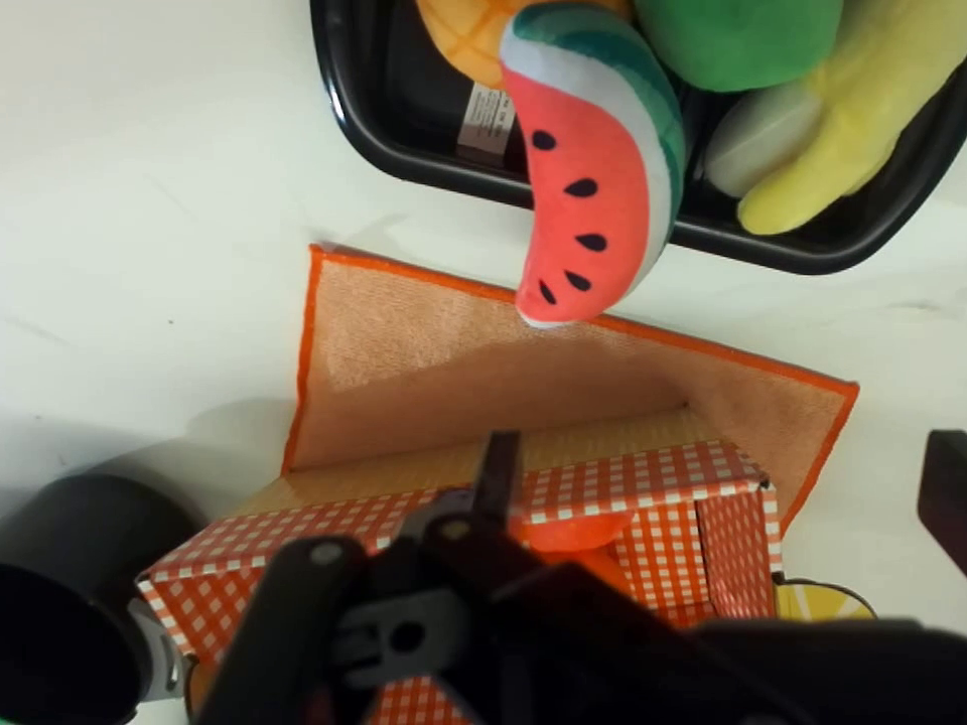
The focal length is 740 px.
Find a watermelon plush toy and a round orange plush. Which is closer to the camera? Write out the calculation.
Watermelon plush toy: at (585, 82), depth ≈ 19.5 cm
Round orange plush: at (469, 31), depth ≈ 23.9 cm
Comparison: 19.5 < 23.9
Answer: watermelon plush toy
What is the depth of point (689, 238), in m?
0.32
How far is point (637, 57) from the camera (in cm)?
20.3
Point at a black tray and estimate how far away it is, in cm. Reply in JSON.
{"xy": [397, 92], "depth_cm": 30.7}
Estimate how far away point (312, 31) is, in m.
0.28
